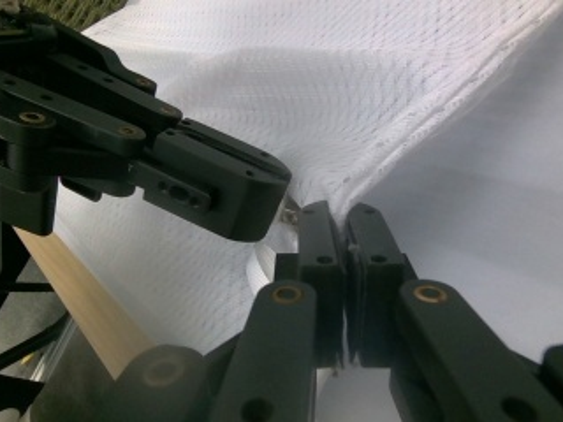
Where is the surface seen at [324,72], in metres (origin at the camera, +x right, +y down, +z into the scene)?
(0.022, -0.069, 0.191)

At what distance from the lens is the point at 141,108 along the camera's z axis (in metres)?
0.136

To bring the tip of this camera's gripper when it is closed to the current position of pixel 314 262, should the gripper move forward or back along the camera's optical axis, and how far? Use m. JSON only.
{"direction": "back", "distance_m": 0.033}

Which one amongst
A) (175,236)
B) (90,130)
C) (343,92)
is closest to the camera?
(90,130)

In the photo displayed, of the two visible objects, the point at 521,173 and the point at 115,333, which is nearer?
the point at 521,173

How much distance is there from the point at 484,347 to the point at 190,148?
0.098m

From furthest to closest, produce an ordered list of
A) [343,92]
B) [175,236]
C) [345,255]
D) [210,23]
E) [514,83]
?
[210,23] → [175,236] → [343,92] → [514,83] → [345,255]

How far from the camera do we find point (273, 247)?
0.557ft

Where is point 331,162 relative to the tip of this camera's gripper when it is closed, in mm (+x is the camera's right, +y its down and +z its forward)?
(6, -27, 52)

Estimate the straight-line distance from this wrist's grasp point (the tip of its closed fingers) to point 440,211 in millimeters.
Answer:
56

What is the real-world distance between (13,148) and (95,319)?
7.07 inches

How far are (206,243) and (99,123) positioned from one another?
105mm

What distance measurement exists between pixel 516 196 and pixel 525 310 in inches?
1.55

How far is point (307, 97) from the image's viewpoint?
0.196 metres

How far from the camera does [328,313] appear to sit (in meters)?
0.079

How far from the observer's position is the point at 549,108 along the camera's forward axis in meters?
0.132

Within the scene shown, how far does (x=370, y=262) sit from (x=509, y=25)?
124mm

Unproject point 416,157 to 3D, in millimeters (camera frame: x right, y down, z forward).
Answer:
(56, -22, 157)

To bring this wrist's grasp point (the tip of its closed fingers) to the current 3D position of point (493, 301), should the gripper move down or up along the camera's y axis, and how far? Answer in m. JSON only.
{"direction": "down", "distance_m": 0.024}

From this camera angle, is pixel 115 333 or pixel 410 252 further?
pixel 115 333

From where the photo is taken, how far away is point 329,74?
188 millimetres

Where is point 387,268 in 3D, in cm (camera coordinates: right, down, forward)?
(2.1, 1.2, 7.6)

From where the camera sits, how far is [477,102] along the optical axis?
0.460 ft

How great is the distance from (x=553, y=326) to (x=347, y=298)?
76 mm

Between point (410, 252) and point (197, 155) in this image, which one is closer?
point (197, 155)

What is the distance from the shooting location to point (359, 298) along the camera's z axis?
0.261ft

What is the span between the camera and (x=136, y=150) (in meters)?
0.119
